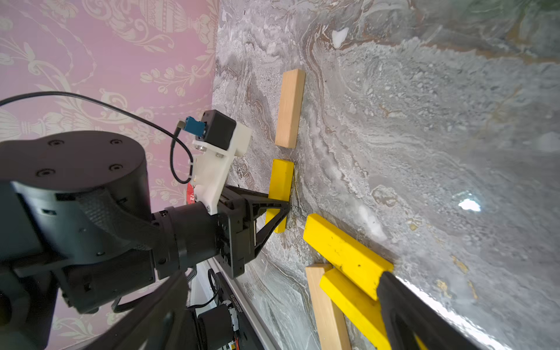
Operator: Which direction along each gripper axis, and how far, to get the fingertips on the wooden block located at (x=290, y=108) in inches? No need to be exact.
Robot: Looks like 0 in right, 2 in up and 8 in forward.
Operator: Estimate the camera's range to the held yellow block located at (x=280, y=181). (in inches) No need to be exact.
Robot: It's 10 in away.
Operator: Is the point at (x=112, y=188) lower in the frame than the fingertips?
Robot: No.
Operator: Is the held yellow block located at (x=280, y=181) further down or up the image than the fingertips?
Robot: In the image, the held yellow block located at (x=280, y=181) appears further up.
